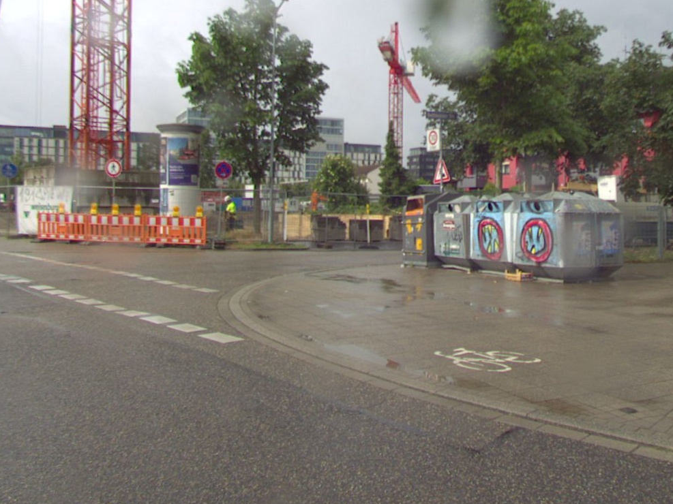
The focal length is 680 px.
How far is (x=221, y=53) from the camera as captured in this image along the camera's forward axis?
24022 millimetres

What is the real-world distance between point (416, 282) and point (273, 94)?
45.1 ft

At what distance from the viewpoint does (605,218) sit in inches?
470

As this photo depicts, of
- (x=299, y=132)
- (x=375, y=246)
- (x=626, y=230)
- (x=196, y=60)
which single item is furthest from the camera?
(x=375, y=246)

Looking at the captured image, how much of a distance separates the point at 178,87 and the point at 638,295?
18.1 meters

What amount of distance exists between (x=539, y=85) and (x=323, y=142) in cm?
967

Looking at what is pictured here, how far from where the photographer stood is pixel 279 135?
26.4 meters

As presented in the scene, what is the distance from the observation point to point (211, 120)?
26205 millimetres

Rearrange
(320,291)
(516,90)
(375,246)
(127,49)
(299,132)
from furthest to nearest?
(127,49) → (375,246) → (299,132) → (516,90) → (320,291)

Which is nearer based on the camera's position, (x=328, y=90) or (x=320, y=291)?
(x=320, y=291)

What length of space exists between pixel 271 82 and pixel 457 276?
48.0 ft

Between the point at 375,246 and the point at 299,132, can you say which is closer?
the point at 299,132

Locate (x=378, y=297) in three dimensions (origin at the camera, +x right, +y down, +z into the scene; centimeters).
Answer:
(64, 66, 1049)

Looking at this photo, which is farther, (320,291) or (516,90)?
(516,90)

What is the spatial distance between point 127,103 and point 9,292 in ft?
75.1

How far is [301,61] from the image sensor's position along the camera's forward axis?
24615mm

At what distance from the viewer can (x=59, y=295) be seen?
420 inches

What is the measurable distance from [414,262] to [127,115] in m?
20.8

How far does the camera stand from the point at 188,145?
24.4 metres

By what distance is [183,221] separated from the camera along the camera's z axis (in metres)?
23.8

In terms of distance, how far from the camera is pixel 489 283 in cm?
1344

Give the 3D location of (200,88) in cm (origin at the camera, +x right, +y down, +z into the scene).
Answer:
(-471, -556, 2383)

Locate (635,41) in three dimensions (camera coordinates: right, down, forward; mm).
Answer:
(9438, -6453, 20339)
